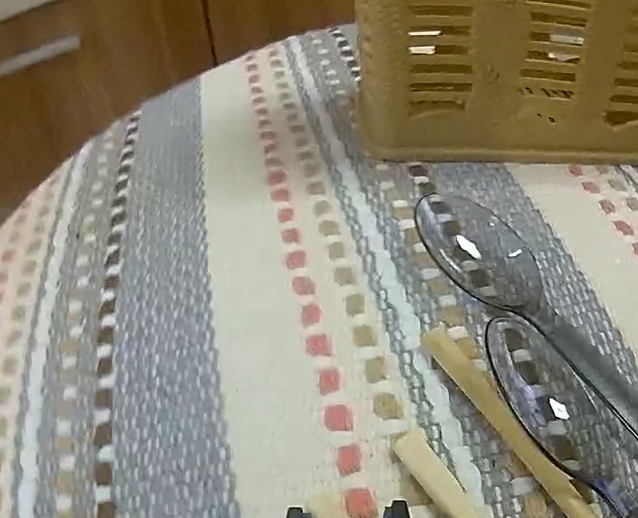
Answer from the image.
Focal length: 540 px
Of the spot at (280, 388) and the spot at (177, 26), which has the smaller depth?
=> the spot at (280, 388)
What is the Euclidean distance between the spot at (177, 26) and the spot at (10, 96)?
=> 0.165 m
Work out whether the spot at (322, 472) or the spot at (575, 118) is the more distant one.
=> the spot at (575, 118)
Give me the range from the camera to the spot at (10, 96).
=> 0.425 m
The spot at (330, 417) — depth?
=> 0.143 m
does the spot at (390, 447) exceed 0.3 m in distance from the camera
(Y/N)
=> N
